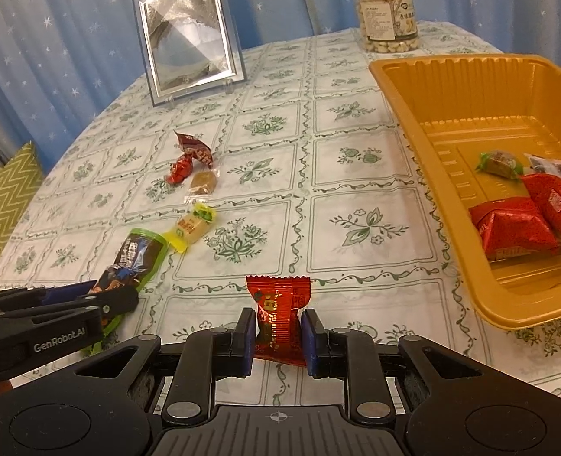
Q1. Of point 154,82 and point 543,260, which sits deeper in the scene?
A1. Point 154,82

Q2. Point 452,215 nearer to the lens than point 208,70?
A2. Yep

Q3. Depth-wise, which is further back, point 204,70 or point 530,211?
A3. Point 204,70

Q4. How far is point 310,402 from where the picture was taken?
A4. 5.8 inches

